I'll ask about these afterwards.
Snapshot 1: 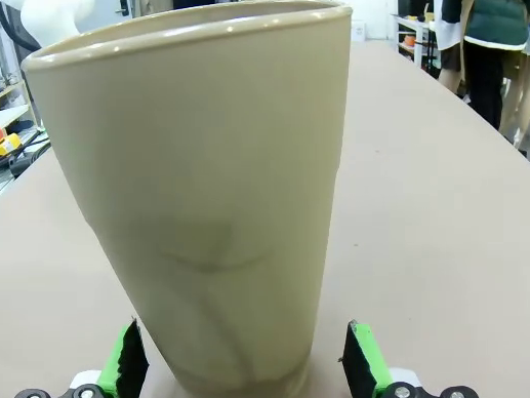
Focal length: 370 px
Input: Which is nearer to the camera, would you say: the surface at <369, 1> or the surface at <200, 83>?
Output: The surface at <200, 83>.
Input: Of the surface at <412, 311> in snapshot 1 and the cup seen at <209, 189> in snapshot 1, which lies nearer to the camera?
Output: The cup seen at <209, 189> in snapshot 1.
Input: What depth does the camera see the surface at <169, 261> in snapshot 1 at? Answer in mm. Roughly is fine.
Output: Around 86 millimetres.
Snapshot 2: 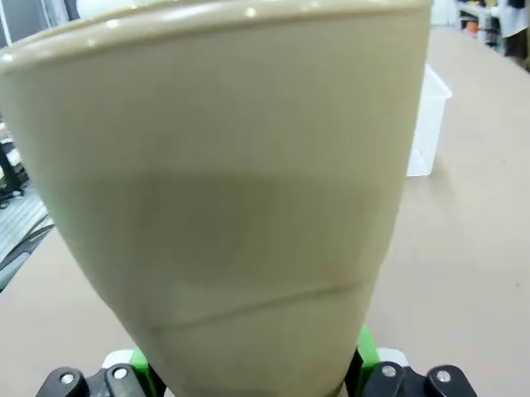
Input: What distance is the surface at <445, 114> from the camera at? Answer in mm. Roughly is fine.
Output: Around 373 millimetres.
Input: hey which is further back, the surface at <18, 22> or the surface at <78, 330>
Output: The surface at <18, 22>.
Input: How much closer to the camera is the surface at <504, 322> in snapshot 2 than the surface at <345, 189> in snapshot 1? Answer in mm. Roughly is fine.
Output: 146 millimetres.
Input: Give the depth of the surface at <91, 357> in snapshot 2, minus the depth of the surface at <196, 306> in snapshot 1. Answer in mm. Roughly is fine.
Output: 88 millimetres.
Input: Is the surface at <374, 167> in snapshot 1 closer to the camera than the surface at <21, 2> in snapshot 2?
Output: Yes.
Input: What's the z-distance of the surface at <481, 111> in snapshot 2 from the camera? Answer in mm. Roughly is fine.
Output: Around 370 millimetres.
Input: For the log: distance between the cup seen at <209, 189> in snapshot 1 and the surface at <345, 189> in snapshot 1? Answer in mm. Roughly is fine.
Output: Around 243 millimetres.
